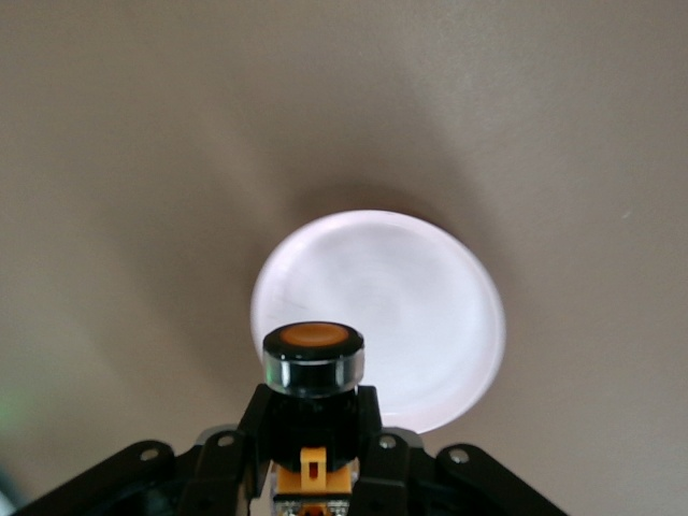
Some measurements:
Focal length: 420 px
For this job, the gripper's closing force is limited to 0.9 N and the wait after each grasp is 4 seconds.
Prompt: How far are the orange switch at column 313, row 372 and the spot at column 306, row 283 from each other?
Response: Roughly 0.186 meters.

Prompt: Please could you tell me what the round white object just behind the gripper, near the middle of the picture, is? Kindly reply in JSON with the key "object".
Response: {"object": "plate"}

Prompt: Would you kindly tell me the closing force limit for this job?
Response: The gripper's closing force is limited to 0.9 N.

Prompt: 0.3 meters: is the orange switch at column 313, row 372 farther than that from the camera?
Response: No.

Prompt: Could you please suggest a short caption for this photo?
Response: Gripper over a white plate

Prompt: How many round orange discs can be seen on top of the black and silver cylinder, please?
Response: Just one

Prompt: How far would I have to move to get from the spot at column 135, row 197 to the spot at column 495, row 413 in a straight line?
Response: Roughly 0.332 meters.

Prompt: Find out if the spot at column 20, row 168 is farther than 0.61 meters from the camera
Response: No.

